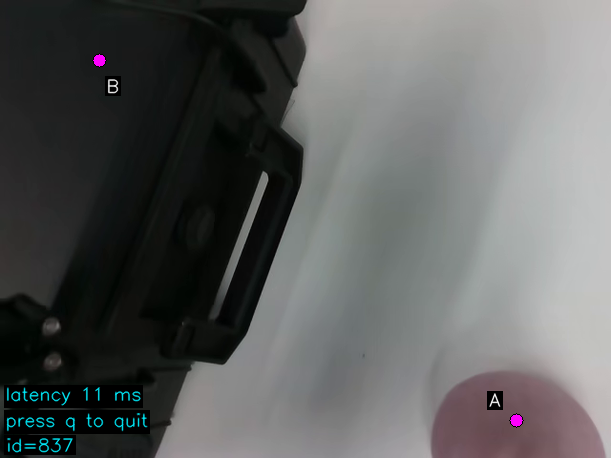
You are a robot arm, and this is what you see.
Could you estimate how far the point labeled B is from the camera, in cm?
About 22.0 centimeters.
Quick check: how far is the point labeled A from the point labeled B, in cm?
About 21.1 centimeters.
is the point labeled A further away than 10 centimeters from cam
Yes.
